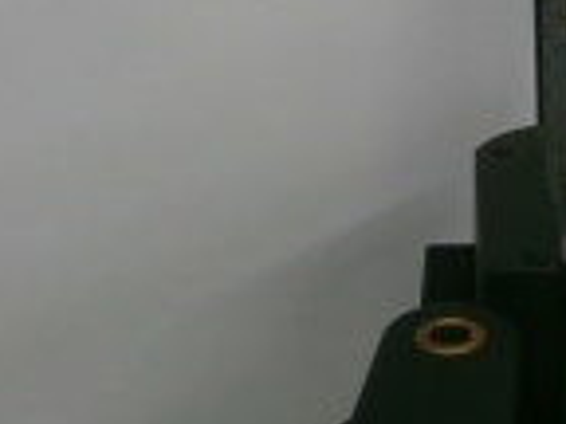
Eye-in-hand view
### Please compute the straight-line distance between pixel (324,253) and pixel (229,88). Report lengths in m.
0.033 meters or so.

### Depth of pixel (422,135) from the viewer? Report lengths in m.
Looks like 0.141 meters.

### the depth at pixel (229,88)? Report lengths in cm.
Somewhere near 14.7 centimeters.

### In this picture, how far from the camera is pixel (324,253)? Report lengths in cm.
Maybe 13.5 centimeters.

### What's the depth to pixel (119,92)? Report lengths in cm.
Around 14.8 centimeters.

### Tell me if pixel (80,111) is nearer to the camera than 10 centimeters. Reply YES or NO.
NO

